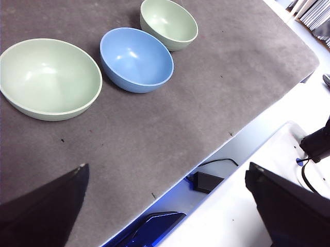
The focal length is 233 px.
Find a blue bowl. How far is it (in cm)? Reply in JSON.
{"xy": [135, 58], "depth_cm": 47.8}
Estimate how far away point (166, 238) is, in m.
0.344
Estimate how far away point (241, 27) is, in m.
0.751
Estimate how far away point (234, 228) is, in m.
0.087
